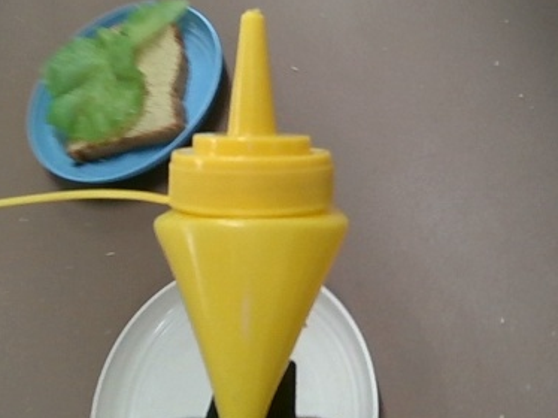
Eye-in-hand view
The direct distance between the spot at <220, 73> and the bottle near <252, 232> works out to 40.9 cm.
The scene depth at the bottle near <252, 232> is 11.9 cm.
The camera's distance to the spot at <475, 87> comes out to 44.3 cm.
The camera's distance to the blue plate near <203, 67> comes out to 53.5 cm.
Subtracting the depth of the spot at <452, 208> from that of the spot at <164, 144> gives 10.8 cm.
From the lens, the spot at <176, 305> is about 42.9 cm away.
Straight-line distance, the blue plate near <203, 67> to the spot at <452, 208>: 26.6 cm.
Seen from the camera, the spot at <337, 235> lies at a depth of 12.9 cm.
